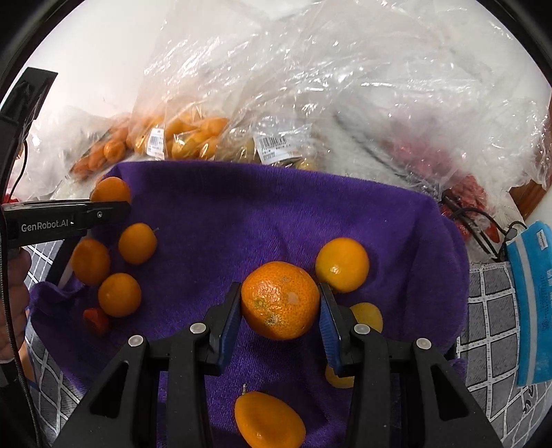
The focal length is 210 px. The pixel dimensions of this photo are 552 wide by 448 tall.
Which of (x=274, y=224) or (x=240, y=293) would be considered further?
(x=274, y=224)

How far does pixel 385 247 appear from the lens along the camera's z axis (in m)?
0.143

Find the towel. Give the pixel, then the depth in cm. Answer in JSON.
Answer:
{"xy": [242, 214], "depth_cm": 17.2}

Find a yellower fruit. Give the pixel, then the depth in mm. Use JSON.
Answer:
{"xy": [342, 264], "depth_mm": 118}

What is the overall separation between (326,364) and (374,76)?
0.189m

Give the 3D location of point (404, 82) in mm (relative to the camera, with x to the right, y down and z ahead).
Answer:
(81, -100, 94)

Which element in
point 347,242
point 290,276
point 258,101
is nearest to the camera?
point 290,276

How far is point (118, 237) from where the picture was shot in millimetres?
163

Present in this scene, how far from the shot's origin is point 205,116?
21.8cm

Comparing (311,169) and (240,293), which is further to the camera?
(311,169)

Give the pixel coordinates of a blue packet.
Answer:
[531,310]

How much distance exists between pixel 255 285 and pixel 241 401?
0.064 meters

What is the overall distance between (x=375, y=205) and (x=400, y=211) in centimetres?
2.0

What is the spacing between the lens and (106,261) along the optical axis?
0.133 metres

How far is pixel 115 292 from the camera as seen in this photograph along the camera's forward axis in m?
0.109

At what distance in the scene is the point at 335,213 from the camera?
0.513ft

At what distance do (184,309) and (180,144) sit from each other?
6.70 inches

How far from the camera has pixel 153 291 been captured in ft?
0.447

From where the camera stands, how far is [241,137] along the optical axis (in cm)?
18.1

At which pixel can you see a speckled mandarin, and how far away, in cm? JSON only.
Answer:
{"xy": [280, 300], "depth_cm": 9.5}

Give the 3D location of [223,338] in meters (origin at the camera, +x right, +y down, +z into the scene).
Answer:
(-0.022, 0.039, 0.072)
